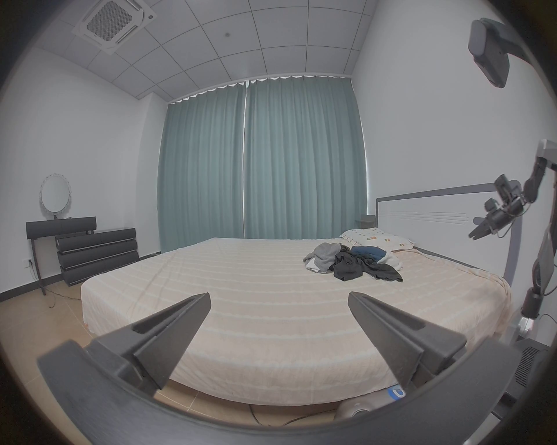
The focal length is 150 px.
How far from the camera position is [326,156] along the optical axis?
73.81 inches

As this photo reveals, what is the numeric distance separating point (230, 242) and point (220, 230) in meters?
0.67

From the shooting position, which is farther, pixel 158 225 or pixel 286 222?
pixel 158 225

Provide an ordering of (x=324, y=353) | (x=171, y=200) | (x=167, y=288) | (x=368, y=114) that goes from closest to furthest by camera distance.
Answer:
(x=324, y=353) → (x=167, y=288) → (x=368, y=114) → (x=171, y=200)

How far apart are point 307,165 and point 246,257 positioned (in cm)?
147.6

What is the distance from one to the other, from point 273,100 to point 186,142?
153.7 centimetres

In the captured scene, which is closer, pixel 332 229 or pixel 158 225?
pixel 332 229

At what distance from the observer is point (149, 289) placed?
476mm

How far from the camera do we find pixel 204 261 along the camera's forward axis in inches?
35.41

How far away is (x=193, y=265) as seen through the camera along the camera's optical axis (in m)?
0.80

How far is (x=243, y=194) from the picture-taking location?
6.635 ft

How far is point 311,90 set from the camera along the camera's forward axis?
1805 mm

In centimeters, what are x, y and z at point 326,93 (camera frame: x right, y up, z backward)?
(74.3, 196.7, -178.3)

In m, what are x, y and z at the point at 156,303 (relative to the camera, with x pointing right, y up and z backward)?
(-0.429, -0.288, -0.400)

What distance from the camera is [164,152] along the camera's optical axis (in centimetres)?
212.6

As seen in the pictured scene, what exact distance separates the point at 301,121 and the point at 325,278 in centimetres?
207.6

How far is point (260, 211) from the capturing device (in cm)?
201.5

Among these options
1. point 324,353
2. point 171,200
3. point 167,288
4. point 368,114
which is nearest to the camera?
point 324,353

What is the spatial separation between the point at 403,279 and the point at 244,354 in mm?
713

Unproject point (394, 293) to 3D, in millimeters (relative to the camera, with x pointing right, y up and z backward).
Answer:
(446, -273, -446)

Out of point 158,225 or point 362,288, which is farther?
point 158,225

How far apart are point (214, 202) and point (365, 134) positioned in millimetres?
2344

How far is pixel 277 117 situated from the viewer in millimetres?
1894
